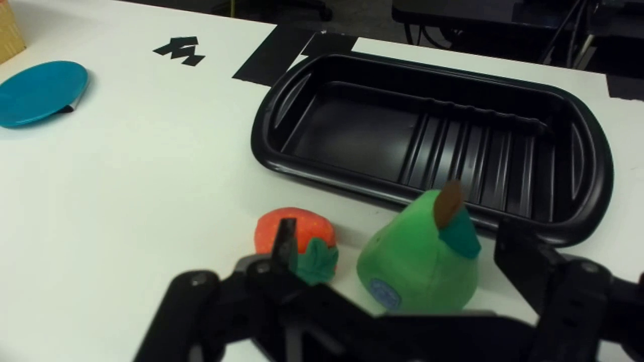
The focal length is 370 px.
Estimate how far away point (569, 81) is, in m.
0.33
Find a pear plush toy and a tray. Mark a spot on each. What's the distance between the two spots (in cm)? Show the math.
Pear plush toy: at (416, 260), depth ≈ 17.1 cm
Tray: at (376, 126), depth ≈ 31.6 cm
Difference across the image ≈ 8.4 cm
Depth difference = 31.6 - 17.1 = 14.5 cm
Distance = √(difference across the image² + depth difference²) = √(8.4² + 14.5²) = 16.8 cm
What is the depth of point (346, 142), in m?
0.31
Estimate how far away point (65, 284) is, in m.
0.25
